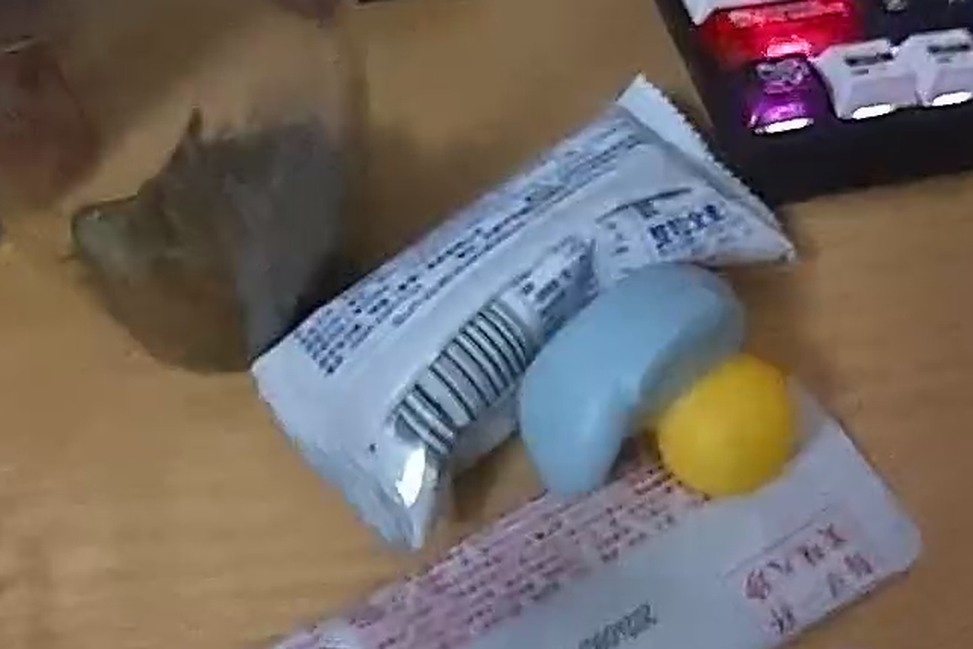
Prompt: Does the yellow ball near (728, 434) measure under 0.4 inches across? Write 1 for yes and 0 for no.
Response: 0

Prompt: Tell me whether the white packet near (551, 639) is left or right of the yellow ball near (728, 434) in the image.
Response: left

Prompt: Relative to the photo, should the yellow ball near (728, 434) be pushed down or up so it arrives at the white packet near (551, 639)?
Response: down

